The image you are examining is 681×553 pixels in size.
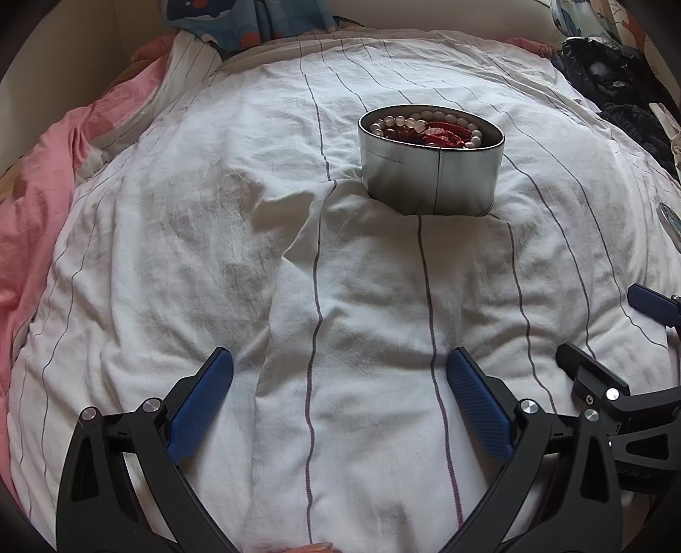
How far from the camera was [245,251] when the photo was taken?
12.8cm

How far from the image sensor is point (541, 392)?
86 millimetres

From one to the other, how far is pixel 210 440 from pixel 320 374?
0.054 meters

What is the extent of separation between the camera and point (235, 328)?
0.351ft

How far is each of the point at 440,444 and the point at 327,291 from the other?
81mm

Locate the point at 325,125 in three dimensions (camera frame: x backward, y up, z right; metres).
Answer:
(-0.223, 0.147, -0.012)

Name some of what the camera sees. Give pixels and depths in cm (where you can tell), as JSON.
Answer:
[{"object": "rumpled pink blanket", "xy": [38, 204]}, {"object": "round silver metal tin", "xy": [432, 171], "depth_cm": 12.3}]

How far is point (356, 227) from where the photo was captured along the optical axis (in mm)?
134

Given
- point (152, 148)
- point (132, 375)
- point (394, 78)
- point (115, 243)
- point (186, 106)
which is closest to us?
point (132, 375)

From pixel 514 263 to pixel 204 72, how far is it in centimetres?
77.1

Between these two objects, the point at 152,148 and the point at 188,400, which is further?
the point at 152,148

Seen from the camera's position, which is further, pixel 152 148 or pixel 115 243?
pixel 152 148

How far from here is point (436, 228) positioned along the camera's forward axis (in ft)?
0.436

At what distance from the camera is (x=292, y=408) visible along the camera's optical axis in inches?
3.38

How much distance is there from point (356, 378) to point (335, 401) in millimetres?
12

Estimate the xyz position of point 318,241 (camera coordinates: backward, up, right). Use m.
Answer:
(-0.125, 0.017, -0.010)

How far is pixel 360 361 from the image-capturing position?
101 mm

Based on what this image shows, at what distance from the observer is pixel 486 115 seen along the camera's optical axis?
21.7 centimetres
